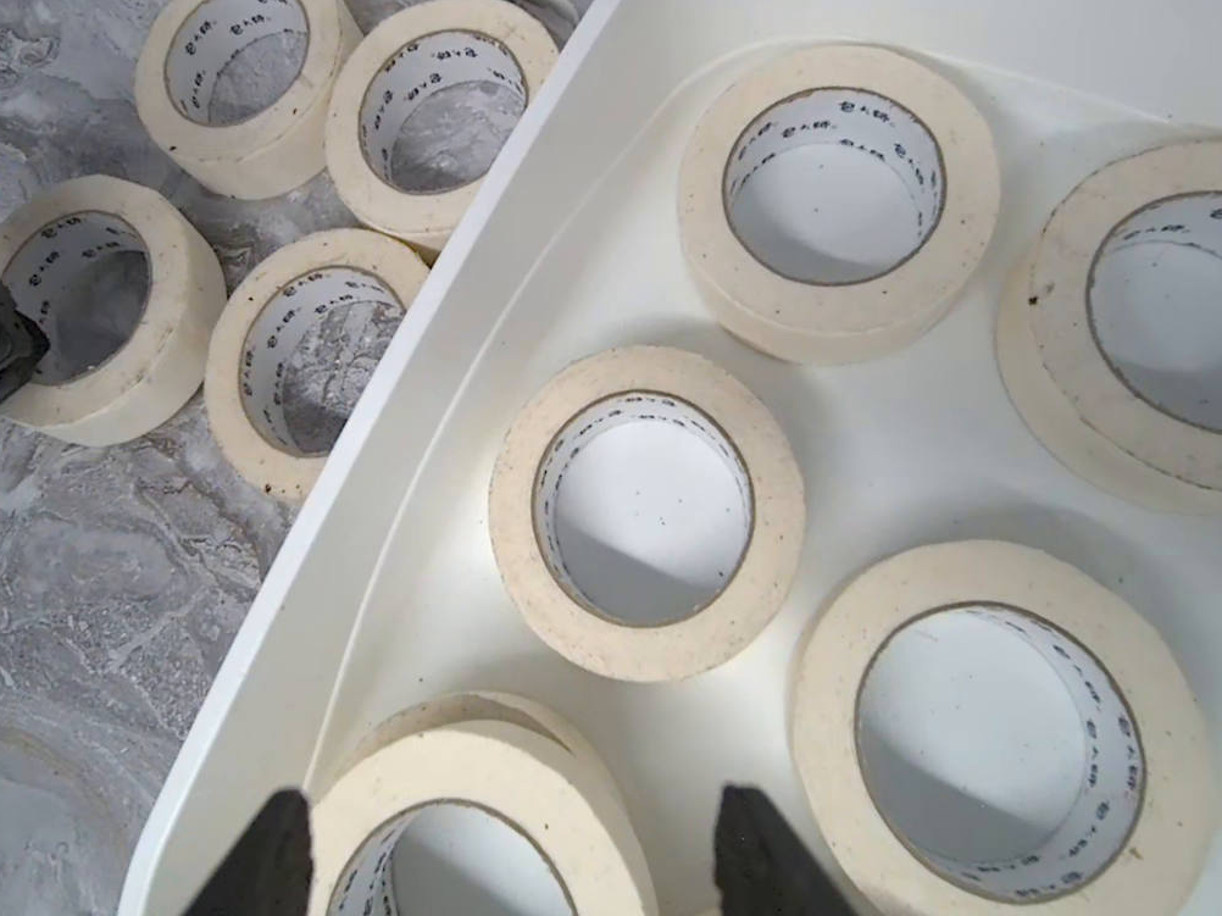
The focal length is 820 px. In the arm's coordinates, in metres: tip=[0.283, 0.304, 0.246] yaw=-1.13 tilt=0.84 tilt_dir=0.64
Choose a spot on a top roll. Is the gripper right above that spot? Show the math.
Top roll: at (839, 167)
Spot straight below the gripper: (652, 744)
Error right in the picture: about 0.092 m
Error up in the picture: about 0.222 m
Picture right, in the arm's axes = (cos(yaw), sin(yaw)) = (cos(-1.13), sin(-1.13)) = (0.427, -0.904)
Picture up, in the arm's axes = (-sin(yaw), cos(yaw)) = (0.904, 0.427)
Move = error right * picture right + error up * picture up = 0.092 * (0.427, -0.904) + 0.222 * (0.904, 0.427) = (0.240, 0.012) m
Target = tip + move = (0.283, 0.304) + (0.240, 0.012) = (0.523, 0.316) m
Length of the move = sqrt(0.240^2 + 0.012^2) = 0.240 m
Lined up (within 0.02 m)? 0.240 >= 0.02, so no
